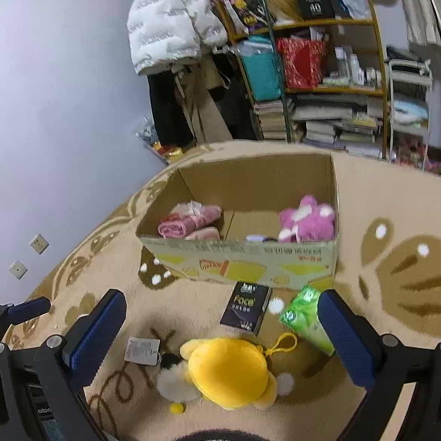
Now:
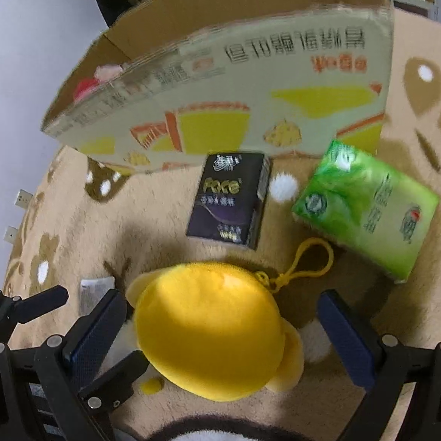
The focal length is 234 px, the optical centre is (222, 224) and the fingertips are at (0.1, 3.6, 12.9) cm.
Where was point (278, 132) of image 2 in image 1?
[278, 278]
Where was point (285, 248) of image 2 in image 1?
[272, 336]
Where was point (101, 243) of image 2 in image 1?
[150, 316]
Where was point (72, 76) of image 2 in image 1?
[155, 201]
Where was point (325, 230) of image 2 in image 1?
[294, 329]
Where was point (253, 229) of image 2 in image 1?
[257, 324]
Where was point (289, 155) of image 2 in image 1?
[281, 288]
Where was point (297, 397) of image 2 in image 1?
[271, 415]
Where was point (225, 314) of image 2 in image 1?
[239, 363]
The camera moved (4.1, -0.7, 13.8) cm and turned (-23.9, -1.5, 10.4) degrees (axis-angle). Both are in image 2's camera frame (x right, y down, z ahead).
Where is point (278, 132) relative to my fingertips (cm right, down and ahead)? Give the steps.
In image 1: (278, 278)
Lens distortion: too large to triangulate
Depth by eye ≈ 13.1 cm
Right of the camera ≈ 3.4 cm
Down from the camera ≈ -5.6 cm
Offset = (right, down, depth) − fingertips = (3.4, -5.6, 13.1) − (0.1, 3.6, 12.9) = (3.3, -9.2, 0.2) cm
Between the fingers? no
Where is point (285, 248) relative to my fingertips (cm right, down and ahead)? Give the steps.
In image 1: (272, 336)
Lens distortion: too large to triangulate
Depth by eye ≈ 14.6 cm
Right of the camera ≈ 4.1 cm
Down from the camera ≈ 1.5 cm
Offset = (right, down, depth) − fingertips = (4.1, 1.5, 14.6) − (0.1, 3.6, 12.9) = (4.0, -2.1, 1.7) cm
Between the fingers? no
